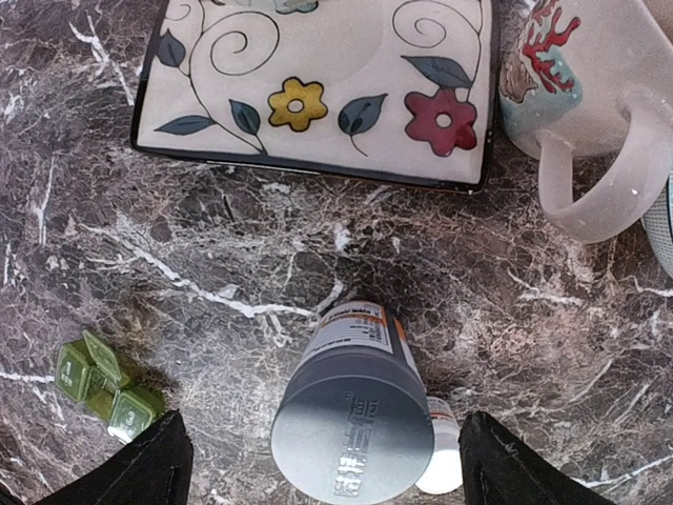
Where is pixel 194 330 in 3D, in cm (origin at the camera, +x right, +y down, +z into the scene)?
(-8.4, 4.9, 21.5)

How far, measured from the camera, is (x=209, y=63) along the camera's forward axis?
19.2 cm

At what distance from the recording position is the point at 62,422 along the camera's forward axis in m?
0.237

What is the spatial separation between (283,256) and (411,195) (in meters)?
0.080

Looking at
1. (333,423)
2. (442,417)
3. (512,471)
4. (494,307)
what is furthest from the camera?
(494,307)

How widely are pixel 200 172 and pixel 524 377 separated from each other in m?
0.239

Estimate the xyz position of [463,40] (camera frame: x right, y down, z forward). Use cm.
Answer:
(7.9, -12.2, 17.2)

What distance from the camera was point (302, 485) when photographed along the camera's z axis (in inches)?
3.99

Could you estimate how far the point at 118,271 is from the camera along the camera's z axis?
21.8 cm

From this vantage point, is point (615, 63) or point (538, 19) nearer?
point (615, 63)

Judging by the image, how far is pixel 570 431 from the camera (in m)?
0.194

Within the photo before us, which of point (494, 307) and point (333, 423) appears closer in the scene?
point (333, 423)

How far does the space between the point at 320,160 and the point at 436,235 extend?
77mm

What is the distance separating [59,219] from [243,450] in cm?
21.8

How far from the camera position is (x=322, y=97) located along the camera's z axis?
187 mm

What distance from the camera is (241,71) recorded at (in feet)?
0.627

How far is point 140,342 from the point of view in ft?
0.723

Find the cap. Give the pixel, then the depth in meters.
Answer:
(351, 437), 0.098 meters
